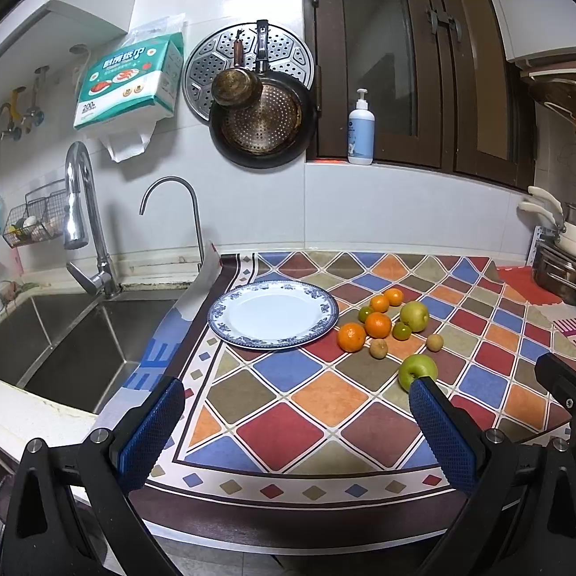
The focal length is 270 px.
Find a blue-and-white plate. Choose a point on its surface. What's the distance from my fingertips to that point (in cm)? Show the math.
Where the fingertips would meet: pixel (296, 371), depth ≈ 13.1 cm
Blue-and-white plate: pixel (269, 314), depth ≈ 46.3 cm
Ahead = object depth - fingertip depth = 46.3 - 13.1 = 33.2 cm
Right of the fingertips ≈ -4.7 cm
Down from the fingertips ≈ -1.1 cm
Total distance = √(ahead² + right² + down²) = √(33.2² + (-4.7)² + (-1.1)²) = 33.5 cm
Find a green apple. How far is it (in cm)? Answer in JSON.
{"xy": [419, 364], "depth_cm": 28.7}
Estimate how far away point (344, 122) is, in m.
0.549
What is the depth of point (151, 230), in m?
0.605
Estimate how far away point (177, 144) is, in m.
0.505
